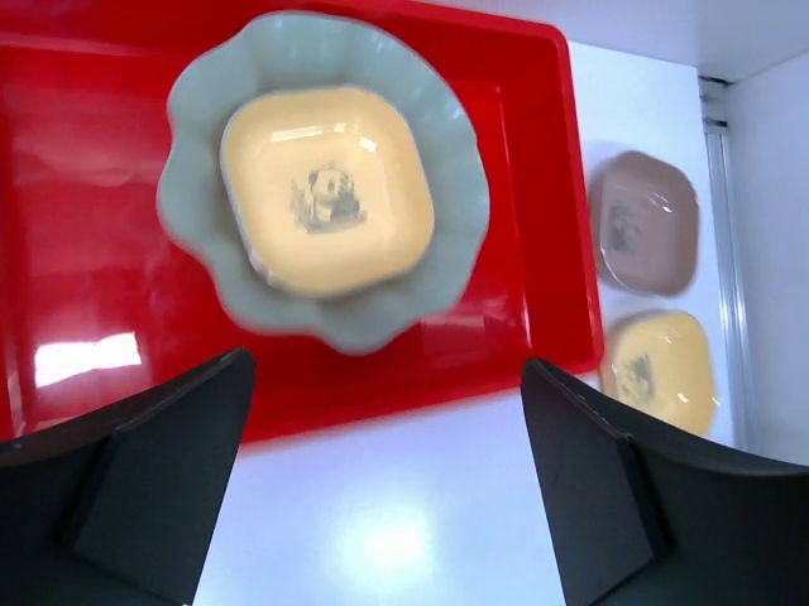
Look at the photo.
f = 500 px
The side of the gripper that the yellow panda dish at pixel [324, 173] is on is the left.
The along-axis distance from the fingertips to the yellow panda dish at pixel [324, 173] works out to 22.3 centimeters.
